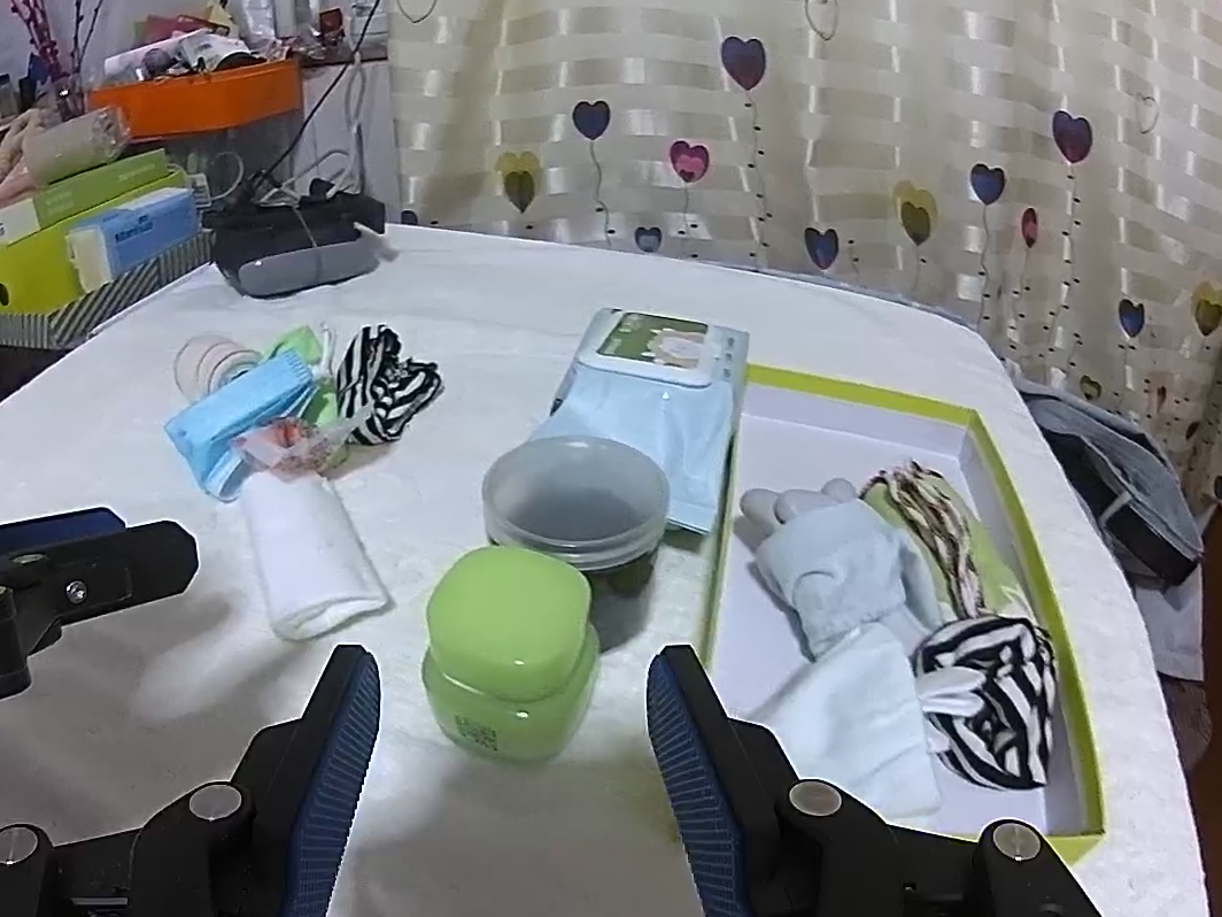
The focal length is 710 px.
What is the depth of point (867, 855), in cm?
6.4
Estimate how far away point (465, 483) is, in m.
0.359
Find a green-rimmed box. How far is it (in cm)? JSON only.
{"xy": [807, 428], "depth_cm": 38.9}
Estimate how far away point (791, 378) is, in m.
0.383
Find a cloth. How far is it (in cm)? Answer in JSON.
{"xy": [845, 718], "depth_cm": 18.7}
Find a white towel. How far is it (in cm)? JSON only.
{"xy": [316, 573], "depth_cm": 27.6}
